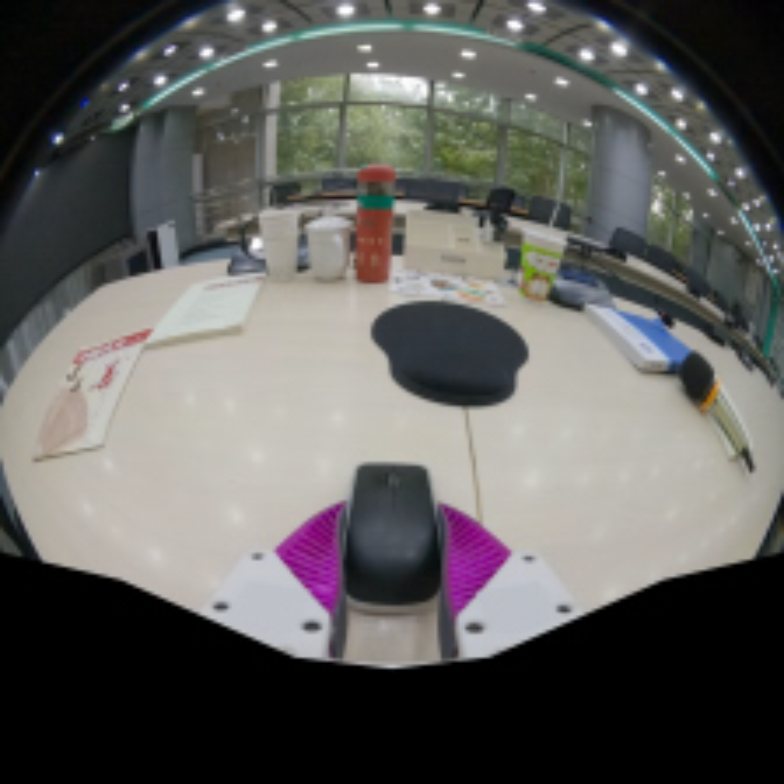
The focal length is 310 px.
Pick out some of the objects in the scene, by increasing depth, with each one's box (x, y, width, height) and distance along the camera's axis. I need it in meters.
1. black mouse pad: [371, 301, 157, 105]; 0.347 m
2. red bottle: [357, 164, 39, 120]; 0.434 m
3. red and white booklet: [147, 273, 119, 73]; 0.437 m
4. white paper cup: [259, 210, 42, 28]; 0.462 m
5. white lidded mug: [259, 210, 42, 74]; 0.479 m
6. white lidded mug: [304, 217, 46, 63]; 0.485 m
7. white paper cup: [262, 234, 36, 50]; 0.506 m
8. colorful sticker sheet: [388, 270, 116, 38]; 0.556 m
9. beige box: [402, 210, 106, 70]; 0.612 m

